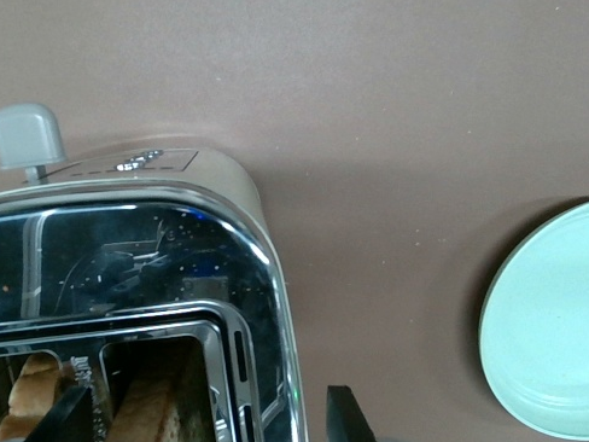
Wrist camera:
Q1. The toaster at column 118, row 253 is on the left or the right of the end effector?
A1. left

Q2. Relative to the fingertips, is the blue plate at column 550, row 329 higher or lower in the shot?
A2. higher

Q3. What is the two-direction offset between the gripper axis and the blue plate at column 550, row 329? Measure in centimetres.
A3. right: 25.4 centimetres, down: 3.6 centimetres

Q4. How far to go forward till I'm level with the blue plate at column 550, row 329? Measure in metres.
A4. 0.196 metres

